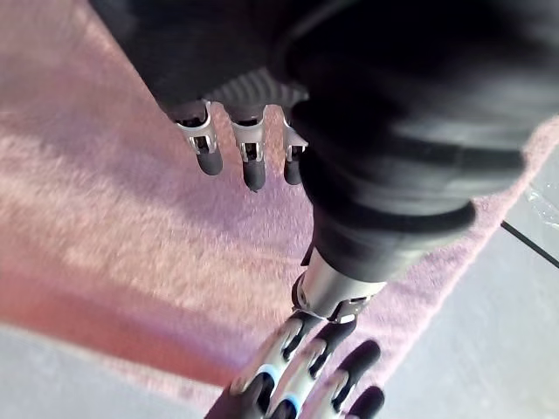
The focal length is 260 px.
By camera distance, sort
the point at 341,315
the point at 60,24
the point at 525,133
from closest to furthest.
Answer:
the point at 525,133 → the point at 341,315 → the point at 60,24

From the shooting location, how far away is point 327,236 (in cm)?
8.4

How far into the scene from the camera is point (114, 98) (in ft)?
0.59

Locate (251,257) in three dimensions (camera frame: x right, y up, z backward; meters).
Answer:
(-0.030, -0.032, -0.219)

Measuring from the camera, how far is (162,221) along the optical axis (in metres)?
0.20

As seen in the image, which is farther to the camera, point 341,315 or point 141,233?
point 141,233

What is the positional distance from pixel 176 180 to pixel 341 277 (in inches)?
6.05

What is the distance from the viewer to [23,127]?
0.18 m

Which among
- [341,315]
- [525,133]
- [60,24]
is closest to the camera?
[525,133]

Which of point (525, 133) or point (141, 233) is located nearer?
point (525, 133)

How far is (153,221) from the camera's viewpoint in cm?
20.2

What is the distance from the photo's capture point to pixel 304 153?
79mm

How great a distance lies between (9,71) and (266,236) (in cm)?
20.5

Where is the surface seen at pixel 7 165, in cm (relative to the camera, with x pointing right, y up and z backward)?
(-19.4, 3.7, -18.1)

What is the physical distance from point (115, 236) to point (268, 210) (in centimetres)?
11.7

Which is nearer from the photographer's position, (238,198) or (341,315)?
(341,315)

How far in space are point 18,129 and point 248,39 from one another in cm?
20.8

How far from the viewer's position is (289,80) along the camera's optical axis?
0.07 meters

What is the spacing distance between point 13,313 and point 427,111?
0.980ft

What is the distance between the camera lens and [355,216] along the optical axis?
7.1 cm

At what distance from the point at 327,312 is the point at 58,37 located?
0.23 metres

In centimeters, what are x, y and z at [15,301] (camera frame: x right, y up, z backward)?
(-20.8, -6.4, -20.0)

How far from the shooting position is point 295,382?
0.12 m
